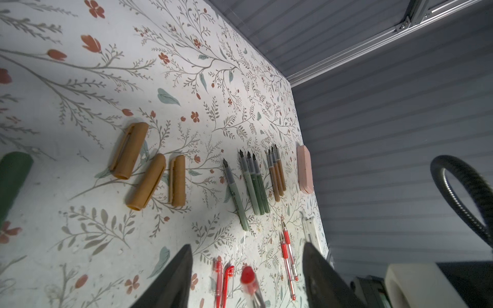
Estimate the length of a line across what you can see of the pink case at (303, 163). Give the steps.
True size ≈ 16.5 cm
Endpoints: (302, 145), (307, 194)
Size in the image = sqrt((307 - 302)^2 + (194 - 145)^2) = 49 px
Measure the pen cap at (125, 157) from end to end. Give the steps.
True size ≈ 5.6 cm
Endpoints: (117, 177), (141, 122)
Size in the image = sqrt((141 - 117)^2 + (177 - 122)^2) = 60 px
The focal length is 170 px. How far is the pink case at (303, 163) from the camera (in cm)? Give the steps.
Depth = focal length * true size / size in the image = 170 * 16.5 / 49 = 57.2 cm
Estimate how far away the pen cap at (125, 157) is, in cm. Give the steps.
Depth = focal length * true size / size in the image = 170 * 5.6 / 60 = 15.9 cm
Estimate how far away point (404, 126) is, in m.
0.62
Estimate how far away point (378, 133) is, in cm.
66.4
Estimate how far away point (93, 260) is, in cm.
13.5
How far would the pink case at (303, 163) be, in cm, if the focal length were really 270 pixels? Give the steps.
Depth = focal length * true size / size in the image = 270 * 16.5 / 49 = 90.9 cm
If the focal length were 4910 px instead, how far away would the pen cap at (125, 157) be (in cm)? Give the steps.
Depth = focal length * true size / size in the image = 4910 * 5.6 / 60 = 458.3 cm
